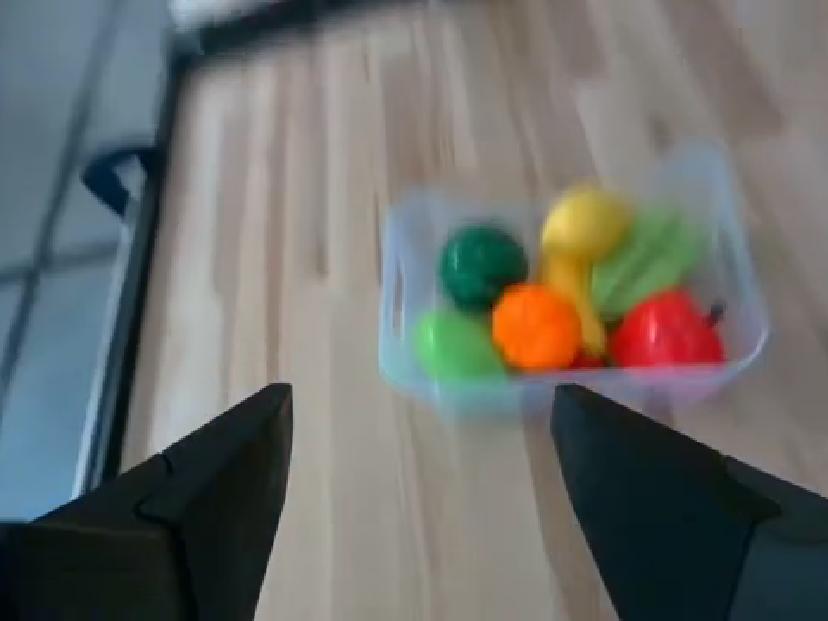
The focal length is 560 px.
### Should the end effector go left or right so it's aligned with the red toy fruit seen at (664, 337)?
Right, I think.

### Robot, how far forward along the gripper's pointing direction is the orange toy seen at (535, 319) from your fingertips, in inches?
Something like 8.1 inches.

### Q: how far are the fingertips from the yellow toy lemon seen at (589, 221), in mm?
Distance is 257 millimeters.

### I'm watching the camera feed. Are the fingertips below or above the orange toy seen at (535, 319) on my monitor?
In the image, the fingertips are below the orange toy seen at (535, 319).

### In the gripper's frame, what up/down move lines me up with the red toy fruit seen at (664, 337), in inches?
You'd move 2.3 inches down.

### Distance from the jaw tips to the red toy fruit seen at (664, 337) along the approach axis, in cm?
About 18.4 centimeters, forward only.

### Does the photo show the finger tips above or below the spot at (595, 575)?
The finger tips appear above the spot at (595, 575) in the photo.

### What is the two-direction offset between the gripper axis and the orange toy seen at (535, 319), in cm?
Shift 7.7 centimeters right and 5.8 centimeters down.

